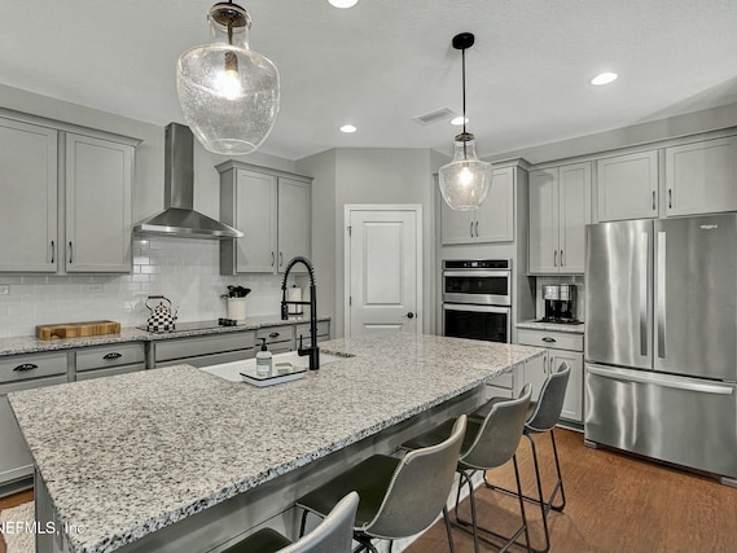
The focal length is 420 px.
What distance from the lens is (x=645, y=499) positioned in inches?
105

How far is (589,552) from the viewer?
215 cm

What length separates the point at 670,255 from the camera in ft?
10.1

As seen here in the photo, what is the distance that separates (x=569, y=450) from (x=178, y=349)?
3193 mm

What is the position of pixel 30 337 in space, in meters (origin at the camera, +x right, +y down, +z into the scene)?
(-2.49, 0.45, 3.05)

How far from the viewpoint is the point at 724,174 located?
3.31m

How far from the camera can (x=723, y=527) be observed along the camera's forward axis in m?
2.38

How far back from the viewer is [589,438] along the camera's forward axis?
344 centimetres

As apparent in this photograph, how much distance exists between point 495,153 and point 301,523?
4.30 m

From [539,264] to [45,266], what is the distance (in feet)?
13.8

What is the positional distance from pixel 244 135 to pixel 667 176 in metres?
3.55

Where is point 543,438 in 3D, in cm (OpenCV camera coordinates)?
(151, 140, 370)

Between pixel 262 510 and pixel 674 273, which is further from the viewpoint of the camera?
pixel 674 273

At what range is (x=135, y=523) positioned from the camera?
765mm

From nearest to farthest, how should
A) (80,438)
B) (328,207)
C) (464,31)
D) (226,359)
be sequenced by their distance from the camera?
(80,438) < (464,31) < (226,359) < (328,207)

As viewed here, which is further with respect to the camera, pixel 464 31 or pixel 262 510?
pixel 464 31

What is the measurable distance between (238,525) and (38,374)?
7.35 feet

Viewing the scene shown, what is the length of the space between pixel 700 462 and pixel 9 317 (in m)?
4.97

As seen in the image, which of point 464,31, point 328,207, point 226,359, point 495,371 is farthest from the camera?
point 328,207

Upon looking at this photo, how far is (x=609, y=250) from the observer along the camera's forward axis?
11.0ft

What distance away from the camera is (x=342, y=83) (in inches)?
120

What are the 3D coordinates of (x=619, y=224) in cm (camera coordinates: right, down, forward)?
(192, -40, 329)
